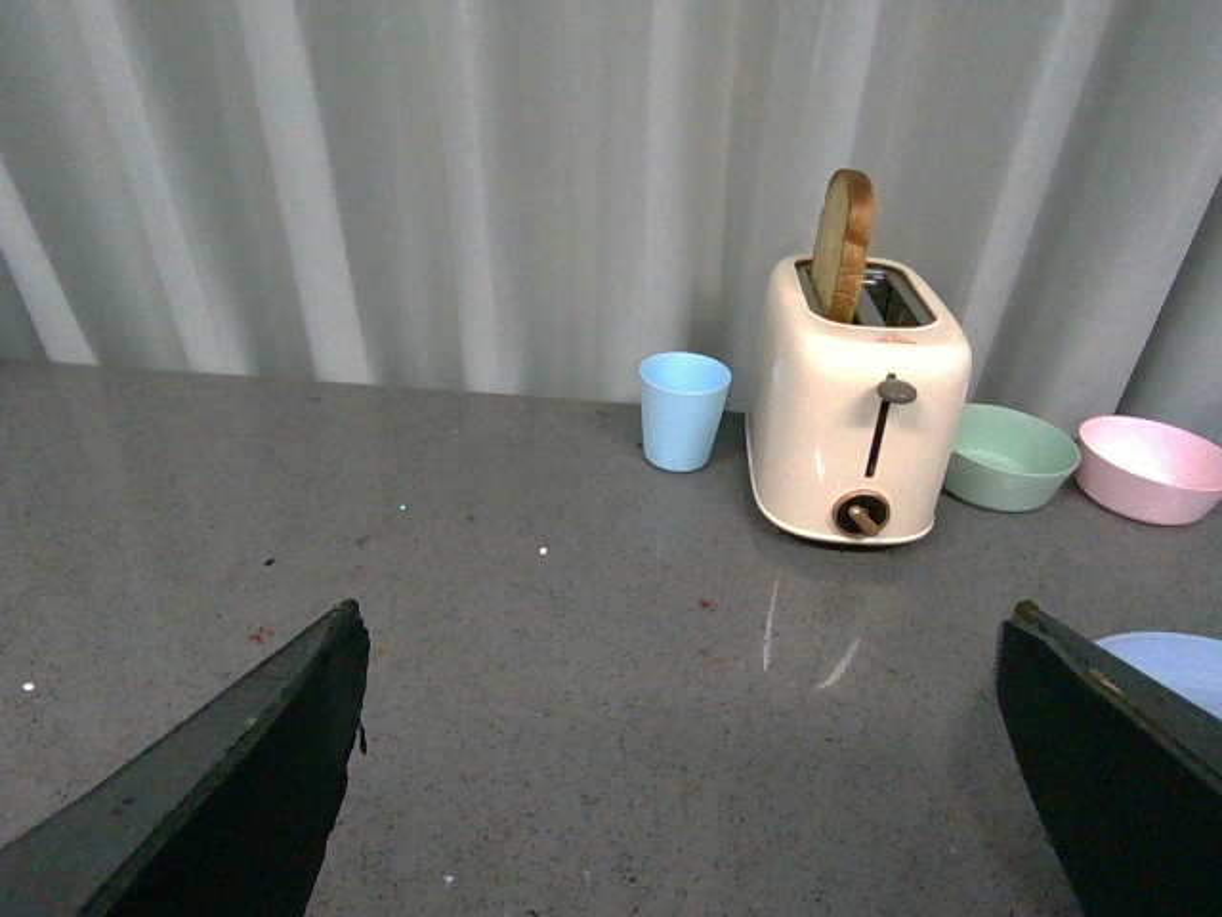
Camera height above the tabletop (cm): 34.4
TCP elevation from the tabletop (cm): 27.3
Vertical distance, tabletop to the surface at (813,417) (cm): 11.0
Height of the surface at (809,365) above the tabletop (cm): 14.5
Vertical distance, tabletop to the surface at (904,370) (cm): 15.2
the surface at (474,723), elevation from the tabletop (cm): 0.0
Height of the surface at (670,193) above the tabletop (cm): 21.1
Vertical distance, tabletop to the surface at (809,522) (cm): 2.6
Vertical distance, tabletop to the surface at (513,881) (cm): 0.0
